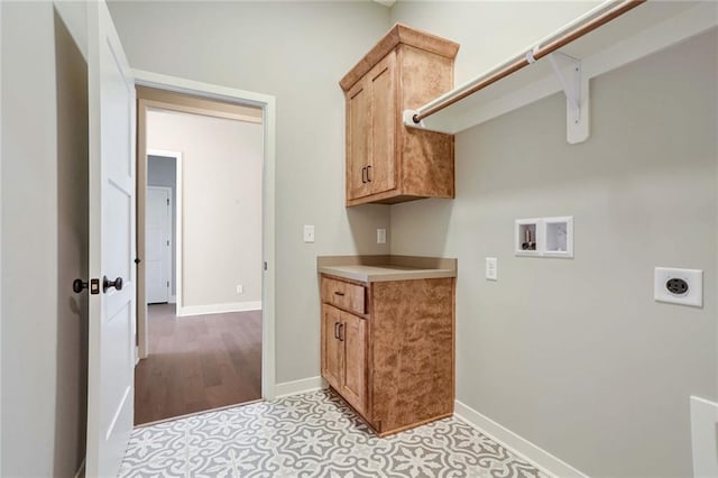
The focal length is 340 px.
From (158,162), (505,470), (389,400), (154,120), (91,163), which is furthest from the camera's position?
(158,162)

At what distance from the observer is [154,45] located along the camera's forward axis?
6.64 feet

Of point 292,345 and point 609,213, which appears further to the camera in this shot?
point 292,345

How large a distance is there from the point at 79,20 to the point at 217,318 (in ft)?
12.7

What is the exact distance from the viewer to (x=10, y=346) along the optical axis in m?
0.93

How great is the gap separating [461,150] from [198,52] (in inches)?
68.9

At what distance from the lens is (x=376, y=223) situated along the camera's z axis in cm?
263

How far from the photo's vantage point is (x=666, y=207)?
45.1 inches

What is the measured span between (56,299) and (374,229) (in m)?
1.87

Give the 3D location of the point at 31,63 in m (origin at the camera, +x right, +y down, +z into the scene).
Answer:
(-1.02, -0.55, 1.06)

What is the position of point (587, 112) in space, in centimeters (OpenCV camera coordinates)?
(92, -51, 136)

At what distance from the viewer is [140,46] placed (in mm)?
1996

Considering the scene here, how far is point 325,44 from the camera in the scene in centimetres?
248

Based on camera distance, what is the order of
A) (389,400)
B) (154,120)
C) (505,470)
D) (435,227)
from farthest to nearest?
(154,120) > (435,227) > (389,400) > (505,470)

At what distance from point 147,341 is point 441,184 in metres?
3.23

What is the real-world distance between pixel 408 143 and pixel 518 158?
585mm

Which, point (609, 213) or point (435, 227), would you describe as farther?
point (435, 227)

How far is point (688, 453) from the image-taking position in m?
1.10

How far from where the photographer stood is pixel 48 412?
115 cm

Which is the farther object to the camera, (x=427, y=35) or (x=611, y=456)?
(x=427, y=35)

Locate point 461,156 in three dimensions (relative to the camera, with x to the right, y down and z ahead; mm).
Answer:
(610, -490, 2018)

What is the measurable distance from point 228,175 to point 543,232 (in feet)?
15.0

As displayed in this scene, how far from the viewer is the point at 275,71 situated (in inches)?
91.8
